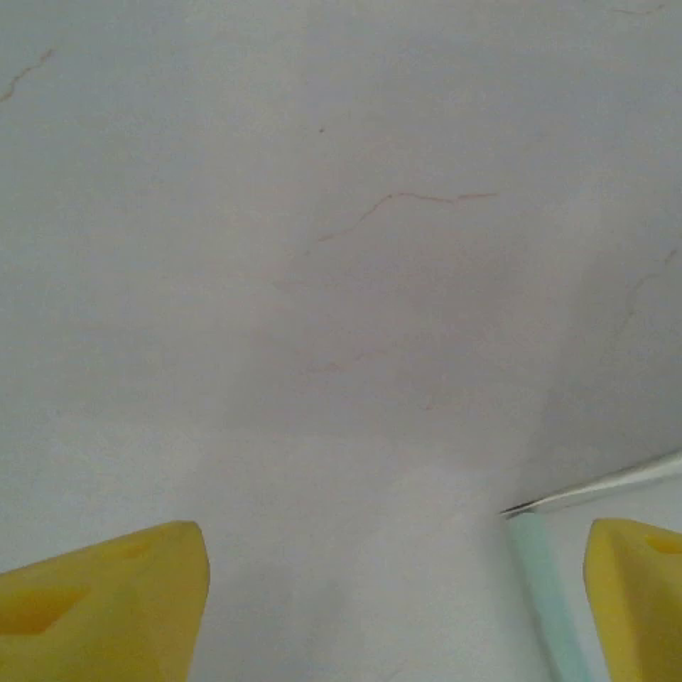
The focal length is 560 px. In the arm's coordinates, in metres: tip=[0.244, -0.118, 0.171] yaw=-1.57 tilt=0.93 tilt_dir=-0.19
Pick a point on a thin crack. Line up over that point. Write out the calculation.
Thin crack: pixel (47, 56)
Spot straight below the gripper: (302, 589)
Error right in the picture: about -0.164 m
Error up in the picture: about 0.276 m
Picture right, in the arm's axes = (cos(yaw), sin(yaw)) = (cos(-1.57), sin(-1.57)) = (0.001, -1.000)
Picture up, in the arm's axes = (-sin(yaw), cos(yaw)) = (1.000, 0.001)
Move = error right * picture right + error up * picture up = -0.164 * (0.001, -1.000) + 0.276 * (1.000, 0.001) = (0.276, 0.164) m
Goal = tip + move = (0.244, -0.118) + (0.276, 0.164) = (0.520, 0.046) m
Length of the move = sqrt(0.276^2 + 0.164^2) = 0.321 m
Lined up already (within 0.02 m)? 0.321 >= 0.02, so no
